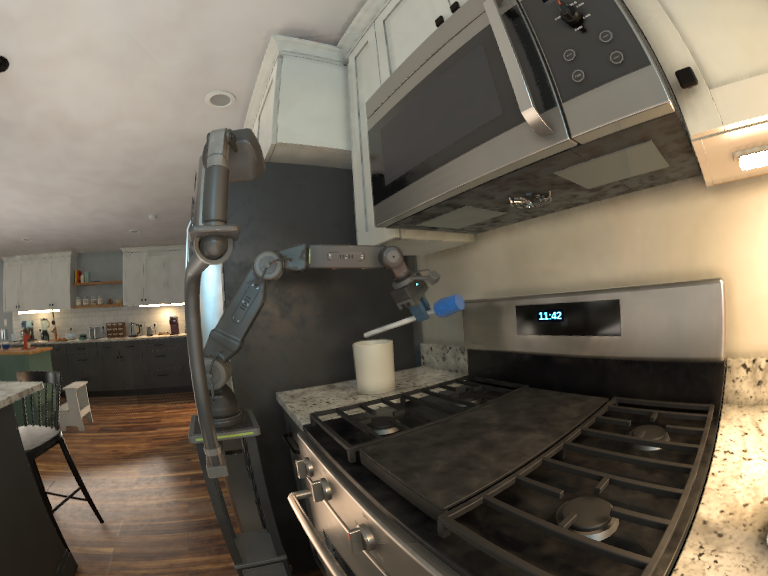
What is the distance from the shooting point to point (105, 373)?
3596 millimetres

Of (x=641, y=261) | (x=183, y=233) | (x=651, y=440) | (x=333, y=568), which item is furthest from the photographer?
(x=183, y=233)

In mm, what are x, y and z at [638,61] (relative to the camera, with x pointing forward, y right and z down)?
(258, 333, -296)

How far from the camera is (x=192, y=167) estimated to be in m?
2.21

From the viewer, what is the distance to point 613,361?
59.1 centimetres

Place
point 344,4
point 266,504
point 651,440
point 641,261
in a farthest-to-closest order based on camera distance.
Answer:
1. point 344,4
2. point 266,504
3. point 641,261
4. point 651,440

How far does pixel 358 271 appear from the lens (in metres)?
1.28

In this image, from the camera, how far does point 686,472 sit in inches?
9.66

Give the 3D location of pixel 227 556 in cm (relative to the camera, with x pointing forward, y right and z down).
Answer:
(108.0, -76.8, 131.7)

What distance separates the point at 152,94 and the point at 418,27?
1.46 meters

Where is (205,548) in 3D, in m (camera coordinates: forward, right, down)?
(1.105, -0.911, 1.330)

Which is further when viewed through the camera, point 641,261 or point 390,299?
point 390,299

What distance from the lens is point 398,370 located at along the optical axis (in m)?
1.33

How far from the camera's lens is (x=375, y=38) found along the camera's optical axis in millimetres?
972

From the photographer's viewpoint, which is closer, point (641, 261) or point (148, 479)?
point (641, 261)

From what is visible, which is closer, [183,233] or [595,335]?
[595,335]

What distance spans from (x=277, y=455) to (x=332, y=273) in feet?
2.37

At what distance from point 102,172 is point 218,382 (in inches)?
97.09

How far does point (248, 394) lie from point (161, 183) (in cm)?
240.9

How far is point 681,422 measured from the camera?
1.325 ft

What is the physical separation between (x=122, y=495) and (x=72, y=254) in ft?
14.92

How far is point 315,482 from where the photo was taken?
1.754ft

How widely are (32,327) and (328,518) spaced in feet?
21.07
